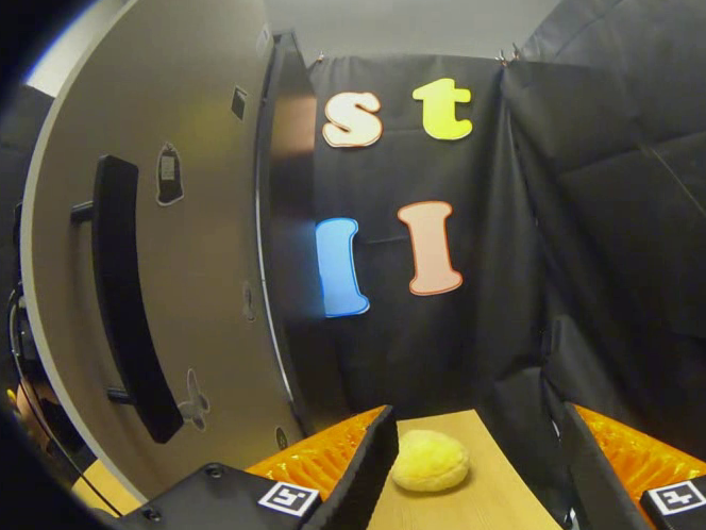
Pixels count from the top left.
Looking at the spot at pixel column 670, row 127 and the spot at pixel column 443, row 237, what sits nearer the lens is the spot at pixel column 670, row 127.
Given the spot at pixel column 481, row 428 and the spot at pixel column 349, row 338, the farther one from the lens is the spot at pixel column 349, row 338.
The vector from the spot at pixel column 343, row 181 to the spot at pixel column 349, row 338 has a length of 52.2 centimetres.
